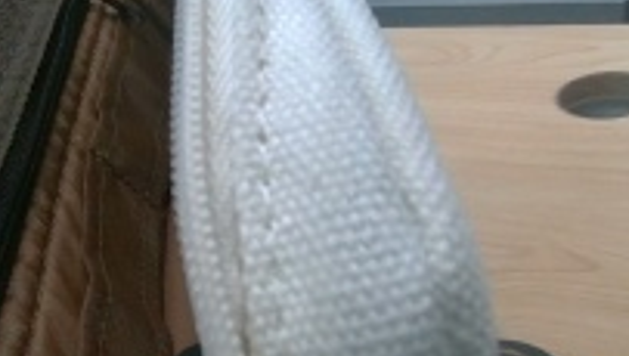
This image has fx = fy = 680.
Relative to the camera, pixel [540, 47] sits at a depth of 44 cm.
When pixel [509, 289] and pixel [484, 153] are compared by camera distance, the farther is pixel [484, 153].
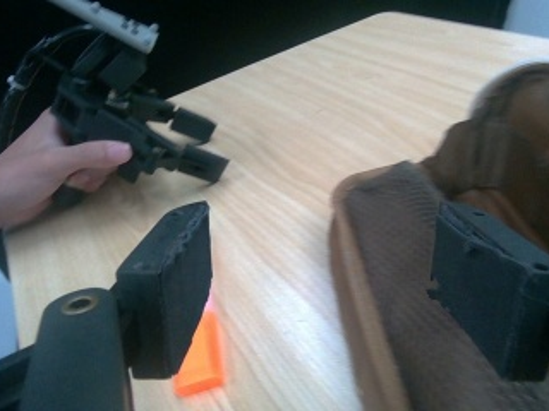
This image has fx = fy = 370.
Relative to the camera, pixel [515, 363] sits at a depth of 7 cm.
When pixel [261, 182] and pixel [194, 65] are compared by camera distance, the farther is pixel [194, 65].
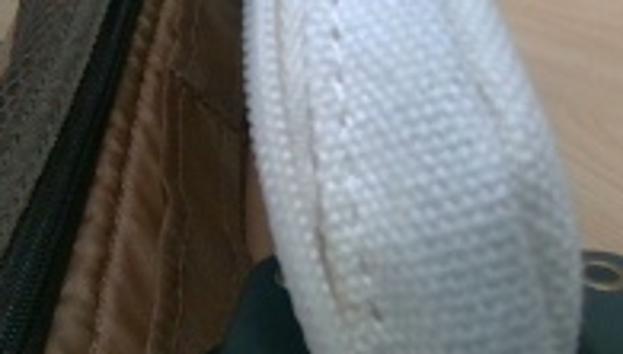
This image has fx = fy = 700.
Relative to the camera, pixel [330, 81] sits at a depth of 7 cm.
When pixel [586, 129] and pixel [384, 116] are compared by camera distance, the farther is pixel [586, 129].
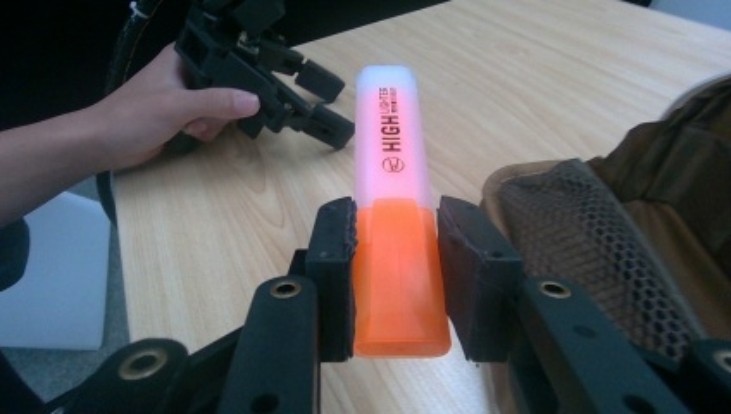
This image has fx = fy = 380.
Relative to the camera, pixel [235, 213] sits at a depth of 26 cm.
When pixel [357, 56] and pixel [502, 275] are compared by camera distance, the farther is pixel [357, 56].
